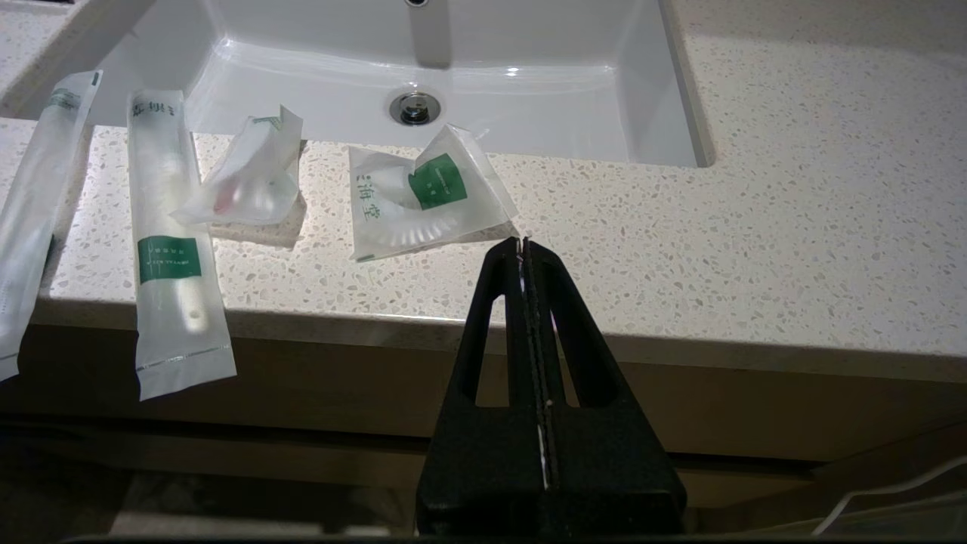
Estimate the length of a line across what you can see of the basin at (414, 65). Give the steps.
Actual size ~ 50.2 cm
Opposite edges: (59, 40), (694, 85)
Size in the image = sqrt((694 - 59)**2 + (85 - 40)**2) = 637 px
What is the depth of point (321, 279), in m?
0.27
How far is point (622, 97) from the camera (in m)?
0.56
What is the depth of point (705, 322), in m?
0.27
